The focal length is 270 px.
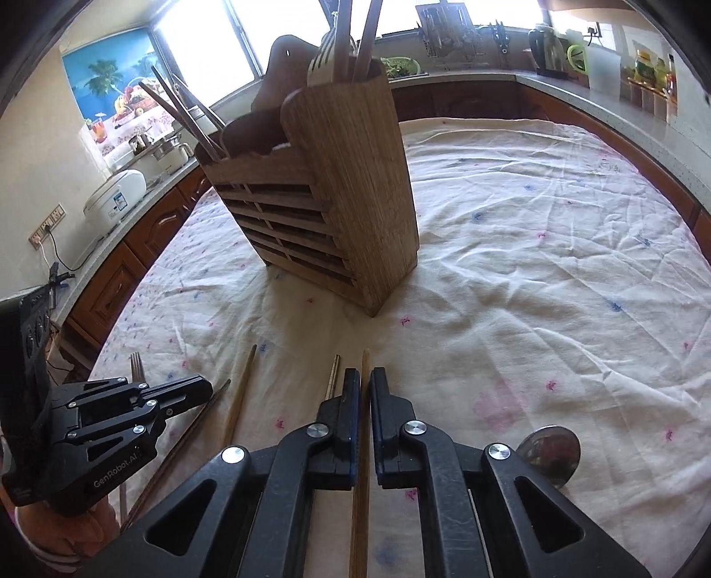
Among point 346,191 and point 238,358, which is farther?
point 238,358

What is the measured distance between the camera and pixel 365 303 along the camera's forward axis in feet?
0.564

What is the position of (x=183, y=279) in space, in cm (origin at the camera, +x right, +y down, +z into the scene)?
(-22.7, -3.2, 29.6)

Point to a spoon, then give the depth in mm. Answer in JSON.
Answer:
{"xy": [551, 453], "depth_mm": 84}

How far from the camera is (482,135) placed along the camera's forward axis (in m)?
0.308

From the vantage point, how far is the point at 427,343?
154 millimetres

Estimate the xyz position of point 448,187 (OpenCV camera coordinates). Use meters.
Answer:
(0.089, -0.120, 0.252)

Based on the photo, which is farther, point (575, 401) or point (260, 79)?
point (260, 79)

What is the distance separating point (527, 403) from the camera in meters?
0.114

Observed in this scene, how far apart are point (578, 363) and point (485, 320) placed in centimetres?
6.4

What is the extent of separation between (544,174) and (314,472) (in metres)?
0.330

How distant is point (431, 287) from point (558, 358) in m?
0.095

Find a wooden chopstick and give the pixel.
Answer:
(364, 369)

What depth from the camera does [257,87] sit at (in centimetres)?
127.5

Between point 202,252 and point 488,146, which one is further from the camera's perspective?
point 202,252

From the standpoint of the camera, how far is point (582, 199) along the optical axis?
0.189 meters

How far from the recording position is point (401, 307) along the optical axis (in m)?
0.176

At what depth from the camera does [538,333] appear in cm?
13.4

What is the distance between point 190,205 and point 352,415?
1.314m
